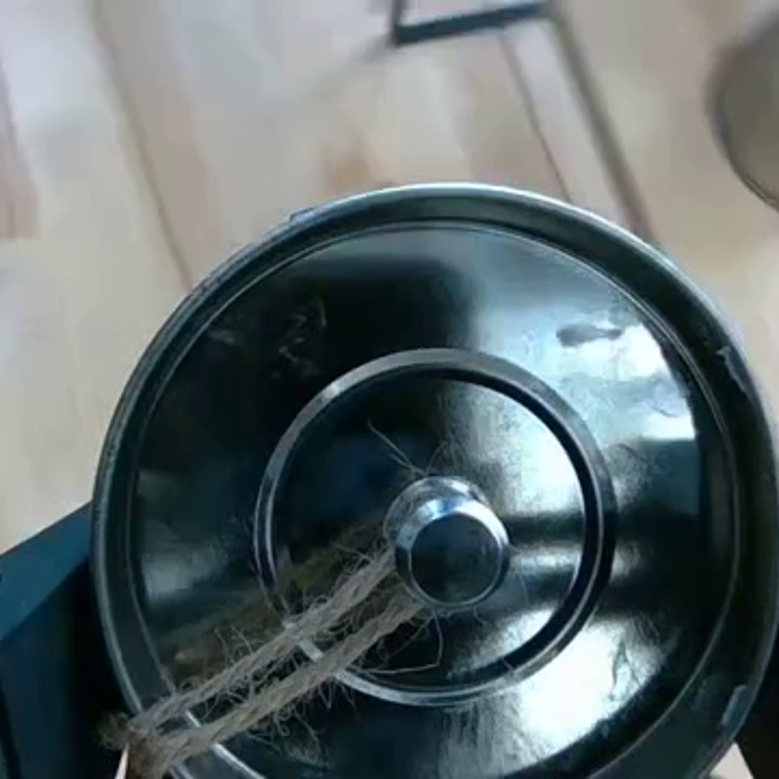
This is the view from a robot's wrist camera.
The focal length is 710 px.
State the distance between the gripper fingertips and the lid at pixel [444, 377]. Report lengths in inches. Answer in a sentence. The Euclidean distance from the gripper fingertips to the lid at pixel [444, 377] is 1.5 in.
